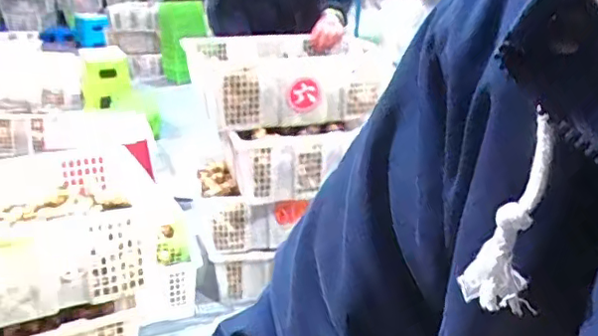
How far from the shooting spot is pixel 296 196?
1.409 metres

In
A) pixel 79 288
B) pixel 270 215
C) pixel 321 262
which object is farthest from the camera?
pixel 270 215

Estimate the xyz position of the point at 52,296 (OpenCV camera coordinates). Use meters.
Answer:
(-0.395, 0.206, 0.919)

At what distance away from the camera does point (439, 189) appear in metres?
0.227

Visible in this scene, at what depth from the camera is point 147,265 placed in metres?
1.467

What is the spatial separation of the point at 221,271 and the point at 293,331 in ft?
3.952

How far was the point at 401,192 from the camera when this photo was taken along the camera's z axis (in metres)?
0.251

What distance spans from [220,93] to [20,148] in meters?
0.662

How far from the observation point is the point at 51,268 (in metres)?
0.905

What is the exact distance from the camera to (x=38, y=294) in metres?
0.906

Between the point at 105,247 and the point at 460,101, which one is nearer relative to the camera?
the point at 460,101

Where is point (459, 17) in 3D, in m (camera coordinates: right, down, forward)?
(0.061, -0.058, 0.220)

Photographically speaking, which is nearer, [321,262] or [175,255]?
[321,262]

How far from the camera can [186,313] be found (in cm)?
149.8

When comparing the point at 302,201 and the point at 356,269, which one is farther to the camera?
the point at 302,201

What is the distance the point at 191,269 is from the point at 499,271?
1.349 metres

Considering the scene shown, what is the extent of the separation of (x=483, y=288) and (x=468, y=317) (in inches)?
1.04

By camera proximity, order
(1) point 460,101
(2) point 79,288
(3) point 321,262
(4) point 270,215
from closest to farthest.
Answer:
(1) point 460,101
(3) point 321,262
(2) point 79,288
(4) point 270,215

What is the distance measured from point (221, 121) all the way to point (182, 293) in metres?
0.780

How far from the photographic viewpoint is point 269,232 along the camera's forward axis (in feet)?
4.920

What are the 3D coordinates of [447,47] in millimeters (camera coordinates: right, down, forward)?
(58, -47, 224)

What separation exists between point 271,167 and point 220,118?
80.9 cm

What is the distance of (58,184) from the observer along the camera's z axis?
4.018 ft
